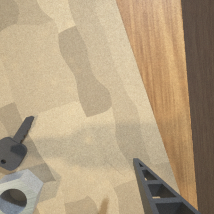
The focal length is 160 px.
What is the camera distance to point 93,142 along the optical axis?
14.3cm

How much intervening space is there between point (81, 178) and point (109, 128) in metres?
0.05

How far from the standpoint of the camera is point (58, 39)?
0.14 m

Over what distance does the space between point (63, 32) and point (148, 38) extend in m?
0.08

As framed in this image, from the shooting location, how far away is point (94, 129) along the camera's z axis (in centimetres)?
14.3

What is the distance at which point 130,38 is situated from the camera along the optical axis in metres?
0.14

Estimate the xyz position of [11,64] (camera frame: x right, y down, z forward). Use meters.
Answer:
(-0.078, -0.035, 0.133)

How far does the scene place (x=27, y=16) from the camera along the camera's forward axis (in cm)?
13.2

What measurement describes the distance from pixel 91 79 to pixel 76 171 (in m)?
0.08

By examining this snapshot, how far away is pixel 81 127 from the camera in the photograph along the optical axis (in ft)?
0.46

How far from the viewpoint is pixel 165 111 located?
0.494ft

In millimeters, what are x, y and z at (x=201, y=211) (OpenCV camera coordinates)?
(438, 487, 731)

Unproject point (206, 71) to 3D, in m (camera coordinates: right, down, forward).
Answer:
(0.375, -0.135, 0.592)

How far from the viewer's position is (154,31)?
5.73 inches

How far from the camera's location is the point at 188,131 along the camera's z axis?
0.15 meters

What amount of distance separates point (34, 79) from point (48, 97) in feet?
0.06

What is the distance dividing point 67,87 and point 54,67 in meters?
0.02
